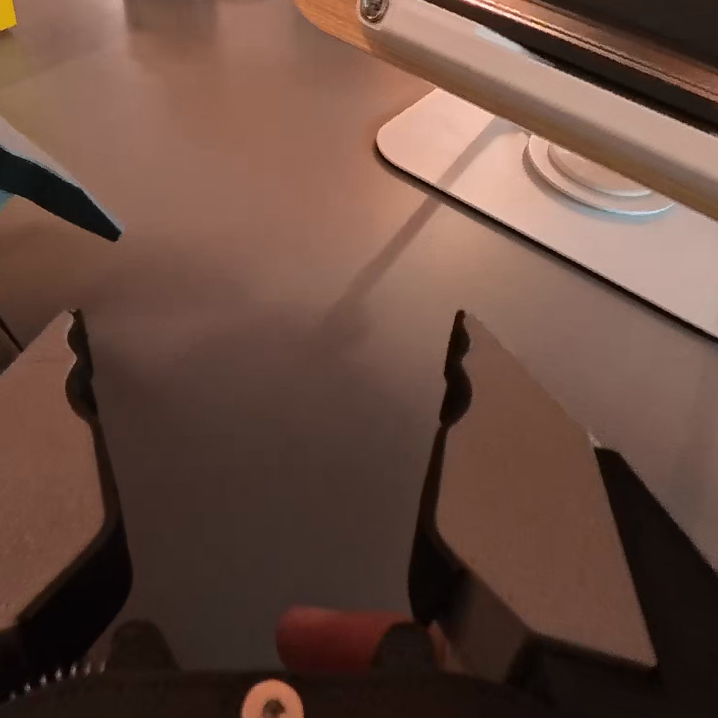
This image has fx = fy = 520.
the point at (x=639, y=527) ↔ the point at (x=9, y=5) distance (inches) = 17
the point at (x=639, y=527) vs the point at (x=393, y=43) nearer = point at (x=639, y=527)
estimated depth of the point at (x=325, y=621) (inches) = 6
